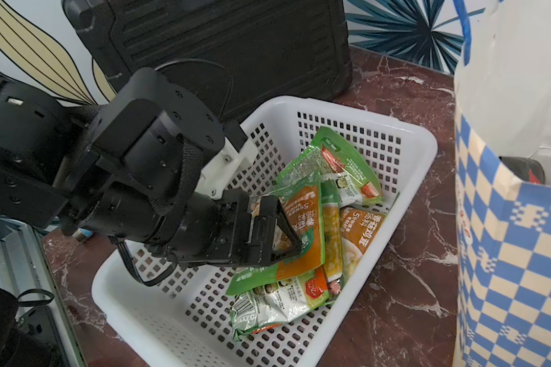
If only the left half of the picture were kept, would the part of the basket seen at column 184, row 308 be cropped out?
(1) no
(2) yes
(1) no
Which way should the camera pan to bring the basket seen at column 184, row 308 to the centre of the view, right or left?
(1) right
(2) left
(2) left
